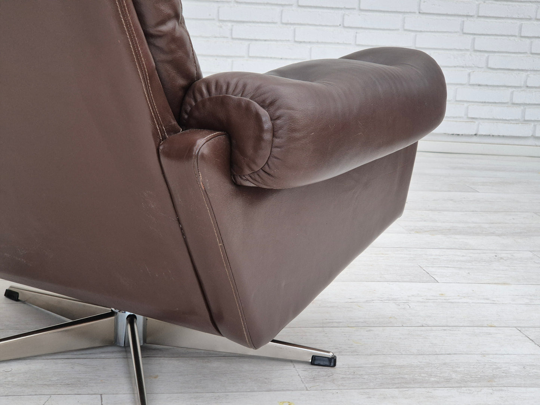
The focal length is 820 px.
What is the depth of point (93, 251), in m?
1.65
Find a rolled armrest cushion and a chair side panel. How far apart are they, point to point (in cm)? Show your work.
Rolled armrest cushion: at (319, 114), depth ≈ 148.7 cm
Chair side panel: at (274, 231), depth ≈ 163.2 cm
Gap across the image ≈ 23.3 cm
Depth gap = 163.2 - 148.7 = 14.5 cm
Straight-line distance = sqrt(gap across the image^2 + depth gap^2) = sqrt(23.3^2 + 14.5^2) = 27.4 cm
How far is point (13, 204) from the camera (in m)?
1.68
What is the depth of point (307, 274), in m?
1.79
